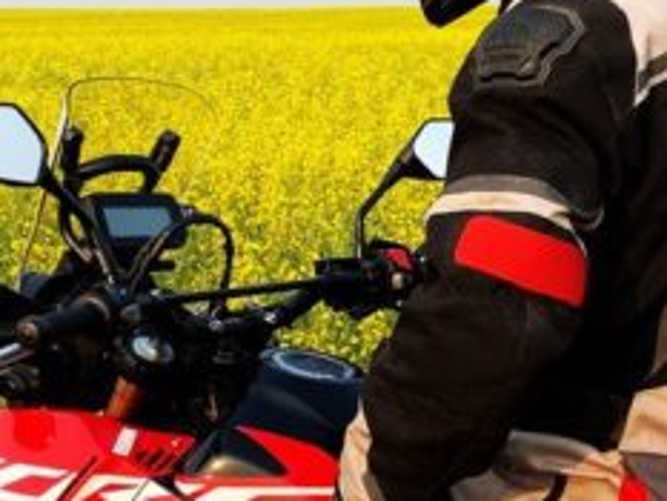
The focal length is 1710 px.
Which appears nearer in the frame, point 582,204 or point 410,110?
point 582,204

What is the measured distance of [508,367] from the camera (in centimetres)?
204

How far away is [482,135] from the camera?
2.11 m

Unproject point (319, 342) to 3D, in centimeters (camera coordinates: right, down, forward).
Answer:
(-5, 33, 615)

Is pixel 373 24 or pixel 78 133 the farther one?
pixel 373 24

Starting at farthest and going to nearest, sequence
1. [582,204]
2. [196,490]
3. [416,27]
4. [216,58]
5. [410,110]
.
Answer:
[416,27] > [216,58] > [410,110] > [196,490] > [582,204]

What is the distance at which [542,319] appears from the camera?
202cm

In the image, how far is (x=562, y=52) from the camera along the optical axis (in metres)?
2.08

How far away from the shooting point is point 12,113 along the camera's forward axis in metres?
2.80

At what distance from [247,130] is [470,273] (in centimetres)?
1029

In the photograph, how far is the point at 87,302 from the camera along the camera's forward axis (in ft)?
8.57

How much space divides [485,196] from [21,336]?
813 millimetres

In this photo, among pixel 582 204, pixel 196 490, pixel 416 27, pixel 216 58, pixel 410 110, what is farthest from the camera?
pixel 416 27

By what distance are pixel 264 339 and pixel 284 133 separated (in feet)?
29.5

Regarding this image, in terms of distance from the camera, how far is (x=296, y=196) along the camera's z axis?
32.3 feet

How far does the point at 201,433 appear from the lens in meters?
2.89

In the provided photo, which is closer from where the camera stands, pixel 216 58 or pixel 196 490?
pixel 196 490

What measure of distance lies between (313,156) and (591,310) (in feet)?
28.2

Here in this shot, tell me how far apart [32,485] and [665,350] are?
1.26m

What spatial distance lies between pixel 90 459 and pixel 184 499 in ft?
0.69

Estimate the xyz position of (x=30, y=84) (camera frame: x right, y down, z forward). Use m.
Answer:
(-3.63, -1.98, 20.84)

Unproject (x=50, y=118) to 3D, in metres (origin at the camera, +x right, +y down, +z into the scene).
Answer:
(-2.72, -1.26, 16.68)

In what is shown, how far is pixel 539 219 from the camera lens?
202 centimetres
